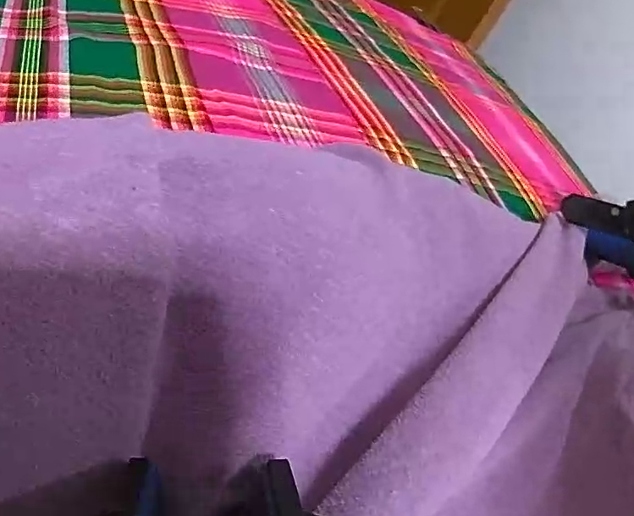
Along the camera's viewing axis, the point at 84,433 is 10.5 centimetres out.
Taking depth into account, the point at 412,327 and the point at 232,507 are 9.2 centimetres apart.
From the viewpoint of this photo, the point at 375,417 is 15.9 centimetres away.
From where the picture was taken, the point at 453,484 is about 15.6 centimetres away.
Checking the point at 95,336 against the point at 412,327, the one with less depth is the point at 95,336.
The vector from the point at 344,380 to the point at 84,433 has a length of 7.8 centimetres.
